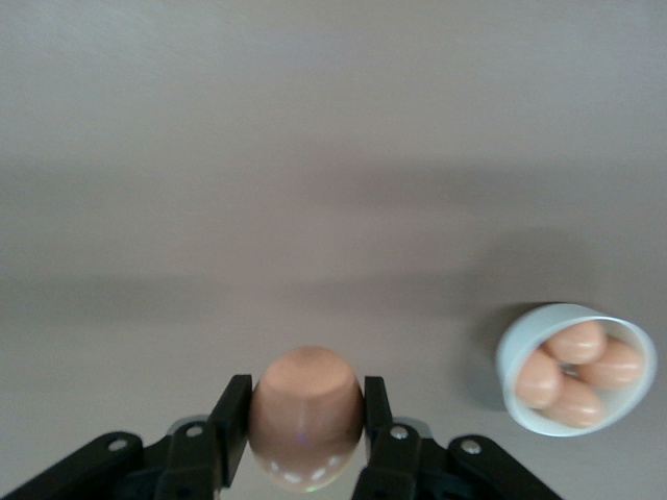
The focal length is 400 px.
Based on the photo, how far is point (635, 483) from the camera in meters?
0.43

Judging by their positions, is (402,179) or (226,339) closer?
(402,179)

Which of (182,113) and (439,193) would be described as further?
(439,193)

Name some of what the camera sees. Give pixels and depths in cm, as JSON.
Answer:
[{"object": "egg", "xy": [306, 417], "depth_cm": 13.2}, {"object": "round white bowl", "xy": [519, 344], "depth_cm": 32.3}]

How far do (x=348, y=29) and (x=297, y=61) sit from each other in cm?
3.9

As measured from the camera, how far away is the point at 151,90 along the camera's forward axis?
271 millimetres

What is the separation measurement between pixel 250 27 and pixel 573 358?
33.4 centimetres

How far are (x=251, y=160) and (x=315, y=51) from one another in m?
0.09

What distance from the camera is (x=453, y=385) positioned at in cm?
37.2

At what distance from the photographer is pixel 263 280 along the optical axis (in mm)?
325

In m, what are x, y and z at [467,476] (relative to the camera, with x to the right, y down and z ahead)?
(0.033, 0.056, 0.099)

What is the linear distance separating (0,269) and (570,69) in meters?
0.45

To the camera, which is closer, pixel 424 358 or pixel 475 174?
pixel 475 174

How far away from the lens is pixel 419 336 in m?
0.35

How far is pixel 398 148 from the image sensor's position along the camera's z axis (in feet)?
0.96

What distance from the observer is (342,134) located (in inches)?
11.32

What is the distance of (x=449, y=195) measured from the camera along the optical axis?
308 mm

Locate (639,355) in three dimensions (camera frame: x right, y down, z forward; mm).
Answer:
(244, 84, 322)
